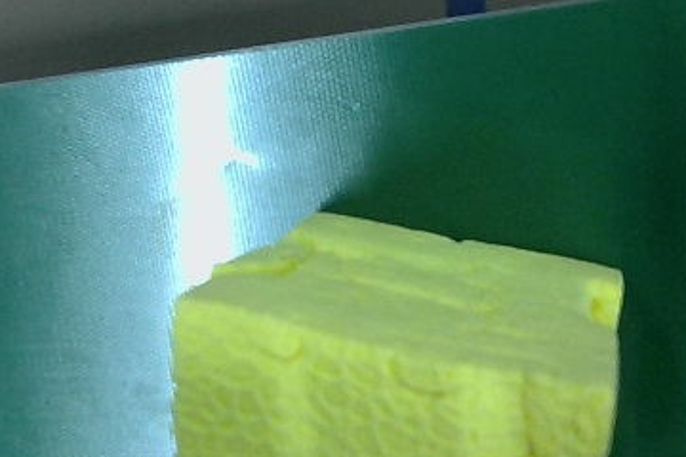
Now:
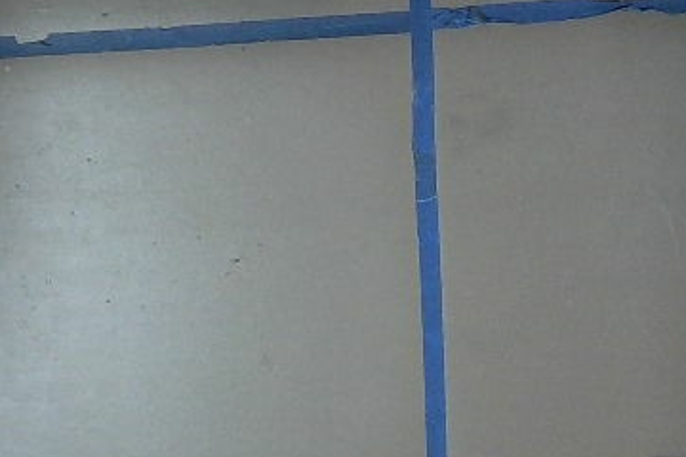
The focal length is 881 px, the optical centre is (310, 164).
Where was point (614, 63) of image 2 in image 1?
out of view
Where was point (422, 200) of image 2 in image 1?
out of view
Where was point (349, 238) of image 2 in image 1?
out of view
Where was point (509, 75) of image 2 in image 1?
out of view
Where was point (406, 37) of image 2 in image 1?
out of view
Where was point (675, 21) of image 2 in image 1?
out of view
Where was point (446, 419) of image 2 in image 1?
out of view
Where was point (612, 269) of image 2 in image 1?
out of view
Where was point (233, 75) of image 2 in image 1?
out of view
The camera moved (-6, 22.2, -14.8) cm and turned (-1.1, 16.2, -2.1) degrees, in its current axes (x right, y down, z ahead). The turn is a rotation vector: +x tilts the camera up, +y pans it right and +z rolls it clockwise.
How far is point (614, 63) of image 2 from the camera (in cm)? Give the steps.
In image 1: out of view, so can't triangulate
Depth by eye ≈ 41.0 cm
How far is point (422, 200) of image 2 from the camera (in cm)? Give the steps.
In image 1: out of view, so can't triangulate
Depth by eye ≈ 42.3 cm
